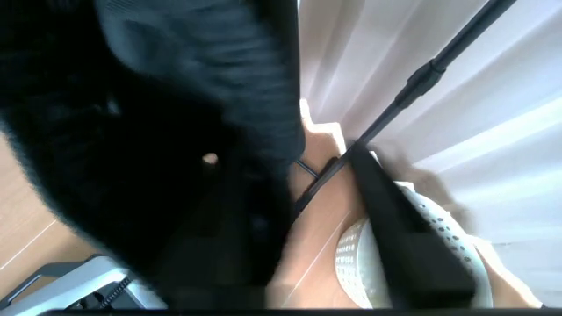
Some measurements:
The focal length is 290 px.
| more distant: the spot at x=342, y=291 or the spot at x=331, y=143 | the spot at x=331, y=143 |
| more distant: the spot at x=329, y=219 or the spot at x=507, y=198 | the spot at x=329, y=219 |
| the spot at x=363, y=107 range from camera | 1.00 m |
| the spot at x=342, y=291–the spot at x=363, y=107 distance | 0.68 m |
| distance the spot at x=507, y=198 to the spot at x=331, y=143 | 0.64 m |
| distance from camera to the spot at x=432, y=119 | 0.87 m |
| depth reading for the spot at x=539, y=205 | 0.81 m |
